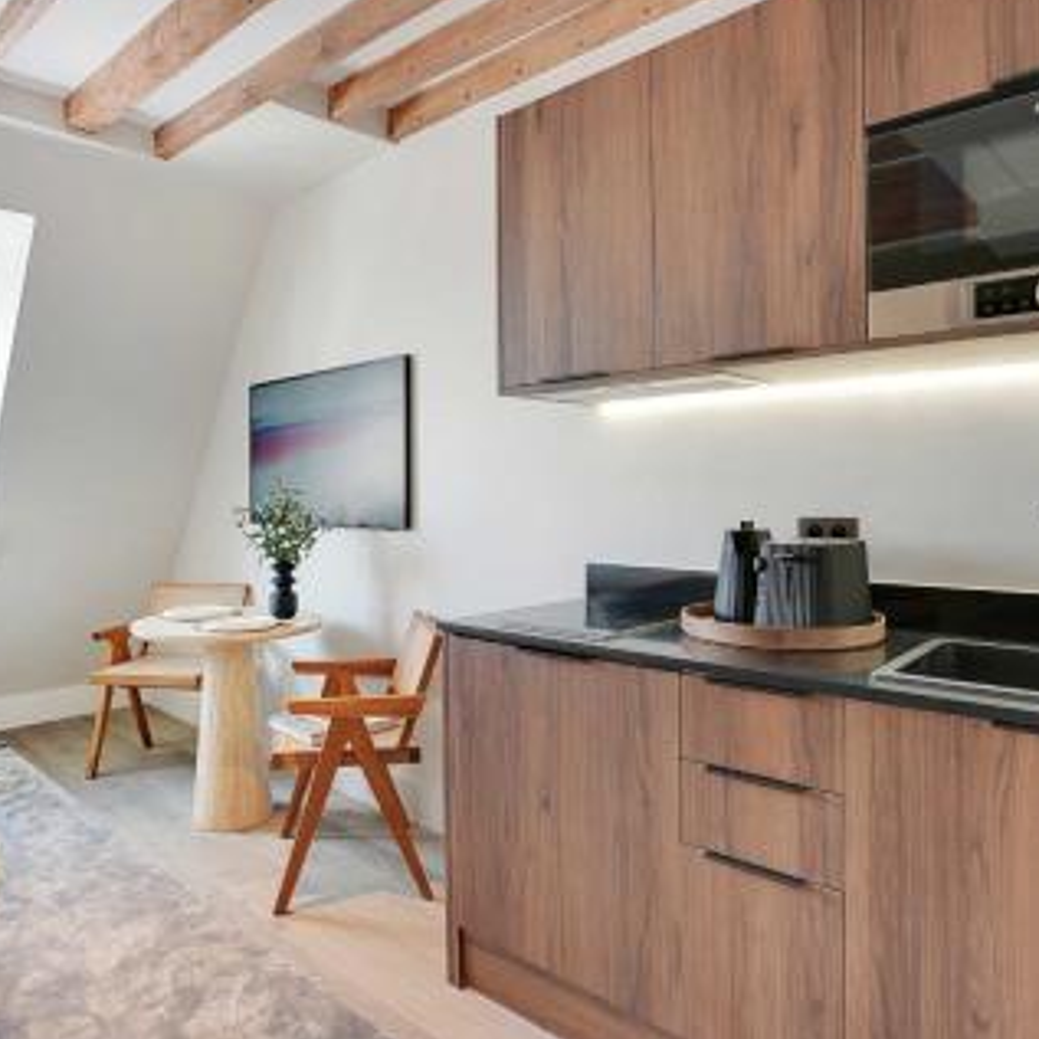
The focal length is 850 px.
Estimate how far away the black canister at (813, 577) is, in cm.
178.1
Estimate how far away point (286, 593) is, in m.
3.414
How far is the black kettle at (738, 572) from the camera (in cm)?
191.4
